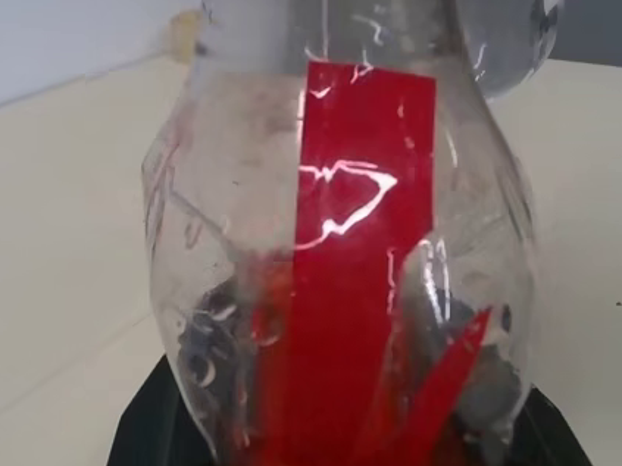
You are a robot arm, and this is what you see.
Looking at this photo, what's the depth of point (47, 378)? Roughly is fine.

10 inches

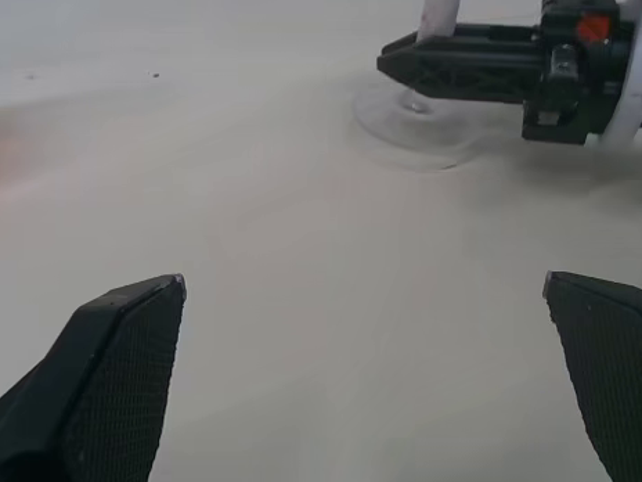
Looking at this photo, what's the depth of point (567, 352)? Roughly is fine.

4 inches

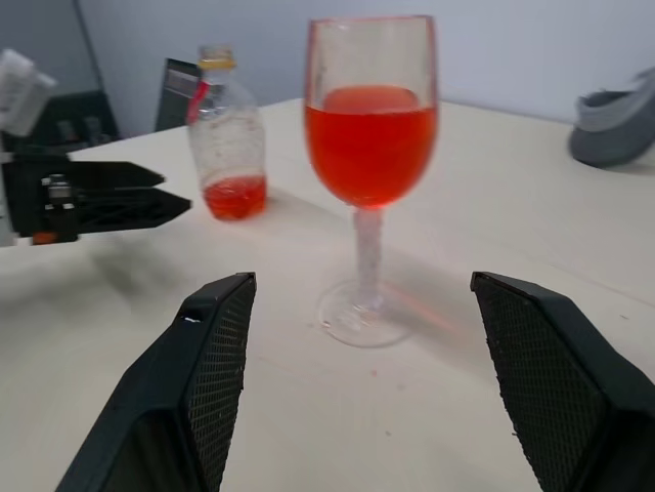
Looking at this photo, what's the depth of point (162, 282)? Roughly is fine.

13 inches

